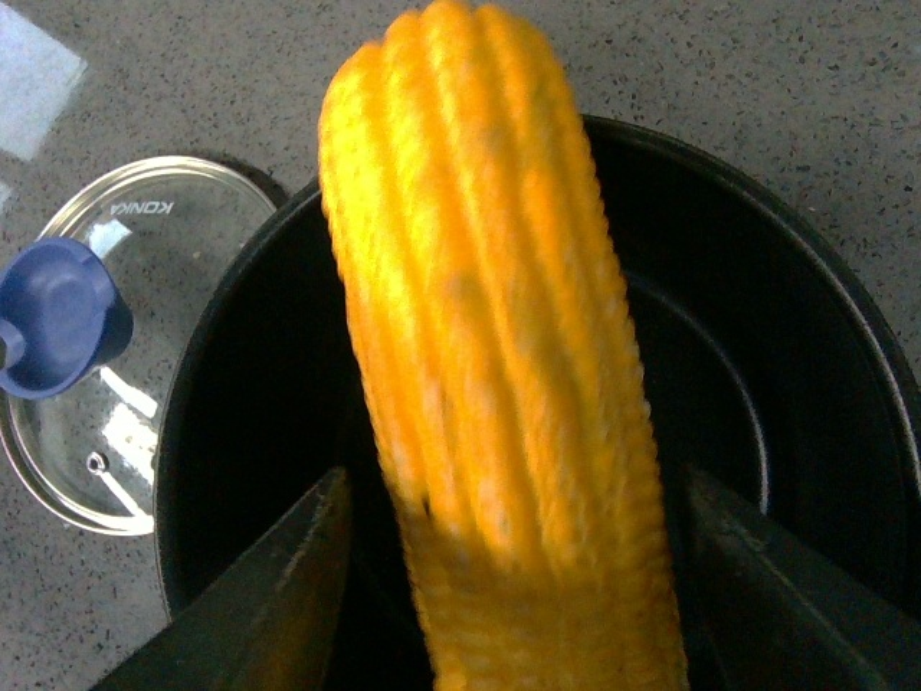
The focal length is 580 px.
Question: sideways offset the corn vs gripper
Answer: 0.4 centimeters to the left

